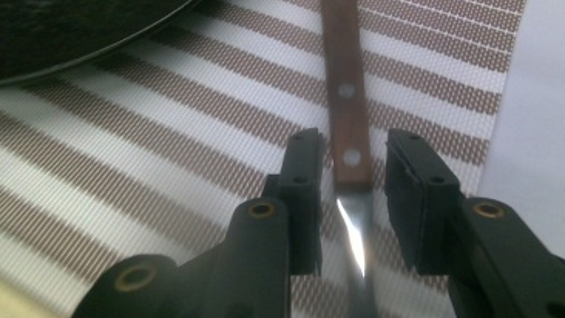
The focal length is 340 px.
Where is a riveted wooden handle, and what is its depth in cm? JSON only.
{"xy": [343, 60], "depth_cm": 13.6}
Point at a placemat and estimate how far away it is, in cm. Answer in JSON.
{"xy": [141, 139], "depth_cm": 12.8}
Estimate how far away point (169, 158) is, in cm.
12.4
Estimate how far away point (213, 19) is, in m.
0.155
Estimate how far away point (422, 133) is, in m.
0.127
